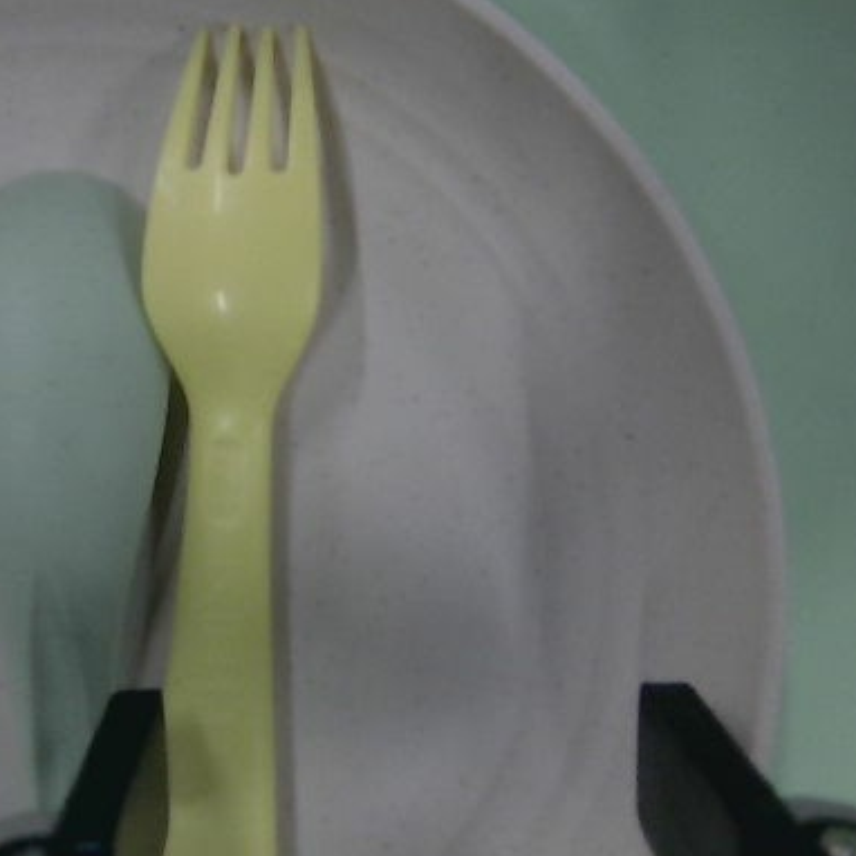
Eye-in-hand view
What's the move from fingertips to the fork near column 234, row 218, per gripper axis? Tell me briefly. -> 0.025 metres left, 0.079 metres up and 0.001 metres forward in the hand's frame.
sideways + vertical offset from gripper axis to the plate near column 532, row 500
Tell me briefly. -> Shift 0.022 metres right and 0.034 metres up.
How far does the arm still need to advance before the fingertips are even with the plate near column 532, row 500? Tell me briefly. -> Still 0.010 metres.
